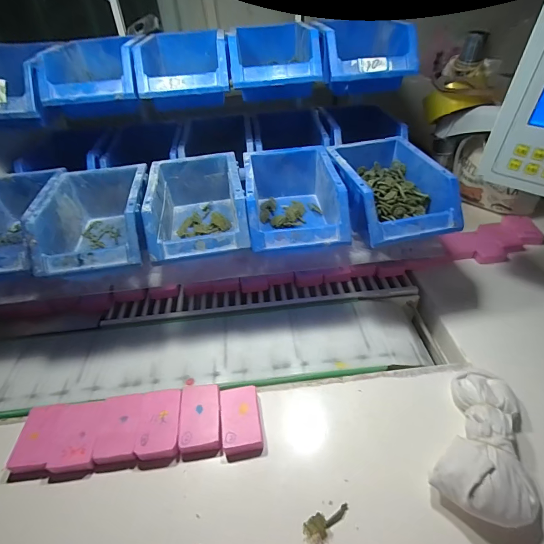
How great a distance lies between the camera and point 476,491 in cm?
29.5

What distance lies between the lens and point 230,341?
0.472m

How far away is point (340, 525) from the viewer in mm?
316

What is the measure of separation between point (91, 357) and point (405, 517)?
0.415 meters

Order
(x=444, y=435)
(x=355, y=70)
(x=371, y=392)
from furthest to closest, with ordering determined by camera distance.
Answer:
1. (x=355, y=70)
2. (x=371, y=392)
3. (x=444, y=435)

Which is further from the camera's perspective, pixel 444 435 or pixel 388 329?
pixel 388 329

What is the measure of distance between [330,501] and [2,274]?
446 mm

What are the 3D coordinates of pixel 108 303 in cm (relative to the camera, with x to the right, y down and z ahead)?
(-26.0, 5.0, 53.9)

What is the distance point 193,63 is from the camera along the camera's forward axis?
0.580m

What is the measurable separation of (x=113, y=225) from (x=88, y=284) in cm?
11.0

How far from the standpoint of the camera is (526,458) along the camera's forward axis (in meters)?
0.352

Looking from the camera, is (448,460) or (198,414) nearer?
(448,460)

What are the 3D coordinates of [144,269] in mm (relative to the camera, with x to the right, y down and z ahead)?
(-163, -3, 432)

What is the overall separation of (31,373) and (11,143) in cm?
37.4

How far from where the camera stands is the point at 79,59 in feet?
1.795

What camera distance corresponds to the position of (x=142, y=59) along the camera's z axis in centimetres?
45.6

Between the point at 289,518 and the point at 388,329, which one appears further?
the point at 388,329

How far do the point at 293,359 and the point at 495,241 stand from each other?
0.426 meters

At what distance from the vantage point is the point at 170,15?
782 mm

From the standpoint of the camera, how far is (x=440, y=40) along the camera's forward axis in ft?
2.512

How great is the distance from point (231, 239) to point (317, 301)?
0.186 meters

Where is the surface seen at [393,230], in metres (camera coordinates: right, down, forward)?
(0.149, -0.051, 0.414)

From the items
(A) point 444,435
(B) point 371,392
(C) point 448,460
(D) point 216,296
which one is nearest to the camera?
(C) point 448,460
